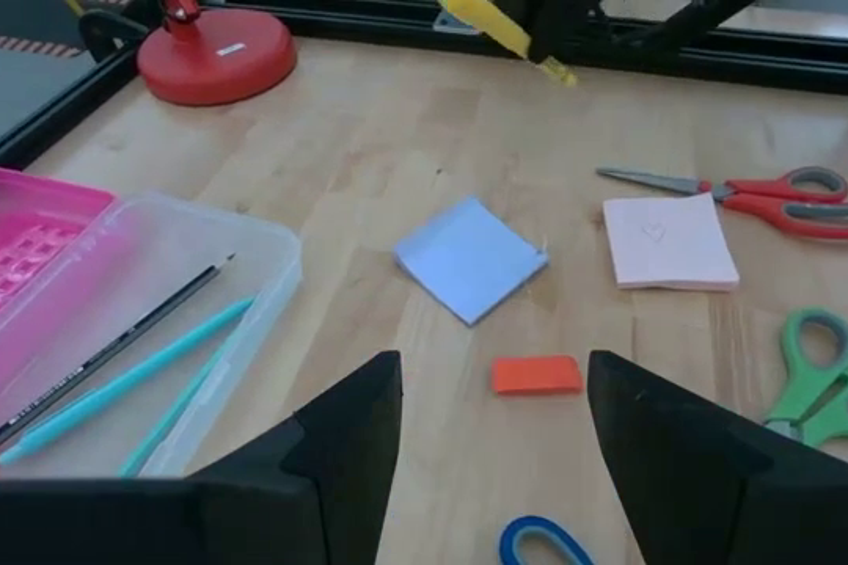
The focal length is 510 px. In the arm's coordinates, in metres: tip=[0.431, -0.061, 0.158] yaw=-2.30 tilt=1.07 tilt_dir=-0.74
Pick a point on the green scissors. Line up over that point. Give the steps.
Green scissors: at (833, 422)
Going straight down, the gripper lands at: (469, 562)
Offset right in the picture ≈ 0.190 m
Offset up in the picture ≈ 0.062 m
Picture right, in the arm's axes = (cos(yaw), sin(yaw)) = (cos(-2.30), sin(-2.30)) = (-0.666, -0.746)
Picture up, in the arm's axes = (-sin(yaw), cos(yaw)) = (0.746, -0.666)
Move = offset right × picture right + offset up × picture up = 0.190 × (-0.666, -0.746) + 0.062 × (0.746, -0.666) = (-0.080, -0.183) m
Target = tip + move = (0.431, -0.061) + (-0.080, -0.183) = (0.351, -0.244) m
Length of the move = √((-0.080)² + (-0.183)²) = 0.200 m
Lined up to begin with (within 0.02 m)? 0.200 ≥ 0.02, so no
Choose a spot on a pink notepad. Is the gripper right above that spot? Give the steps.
Pink notepad: at (665, 234)
Going straight down, the gripper lands at: (469, 562)
Offset right in the picture ≈ 0.136 m
Offset up in the picture ≈ 0.195 m
Picture right, in the arm's axes = (cos(yaw), sin(yaw)) = (cos(-2.30), sin(-2.30)) = (-0.666, -0.746)
Picture up, in the arm's axes = (-sin(yaw), cos(yaw)) = (0.746, -0.666)
Move = offset right × picture right + offset up × picture up = 0.136 × (-0.666, -0.746) + 0.195 × (0.746, -0.666) = (0.055, -0.231) m
Target = tip + move = (0.431, -0.061) + (0.055, -0.231) = (0.486, -0.292) m
Length of the move = √(0.055² + (-0.231)²) = 0.237 m
Lined up (within 0.02 m)? 0.237 ≥ 0.02, so no
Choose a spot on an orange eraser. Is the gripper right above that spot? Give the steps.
Orange eraser: at (526, 375)
Going straight down, the gripper lands at: (469, 562)
Offset right in the picture ≈ 0.034 m
Offset up in the picture ≈ 0.093 m
Picture right, in the arm's axes = (cos(yaw), sin(yaw)) = (cos(-2.30), sin(-2.30)) = (-0.666, -0.746)
Picture up, in the arm's axes = (-sin(yaw), cos(yaw)) = (0.746, -0.666)
Move = offset right × picture right + offset up × picture up = 0.034 × (-0.666, -0.746) + 0.093 × (0.746, -0.666) = (0.047, -0.087) m
Target = tip + move = (0.431, -0.061) + (0.047, -0.087) = (0.478, -0.148) m
Length of the move = √(0.047² + (-0.087)²) = 0.099 m
Lined up (within 0.02 m)? 0.099 ≥ 0.02, so no
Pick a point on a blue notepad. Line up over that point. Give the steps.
Blue notepad: at (467, 258)
Going straight down, the gripper lands at: (469, 562)
Offset right in the picture ≈ 0.002 m
Offset up in the picture ≈ 0.181 m
Picture right, in the arm's axes = (cos(yaw), sin(yaw)) = (cos(-2.30), sin(-2.30)) = (-0.666, -0.746)
Picture up, in the arm's axes = (-sin(yaw), cos(yaw)) = (0.746, -0.666)
Move = offset right × picture right + offset up × picture up = 0.002 × (-0.666, -0.746) + 0.181 × (0.746, -0.666) = (0.134, -0.122) m
Target = tip + move = (0.431, -0.061) + (0.134, -0.122) = (0.565, -0.183) m
Length of the move = √(0.134² + (-0.122)²) = 0.181 m
Lined up to begin with (within 0.02 m)? 0.181 ≥ 0.02, so no
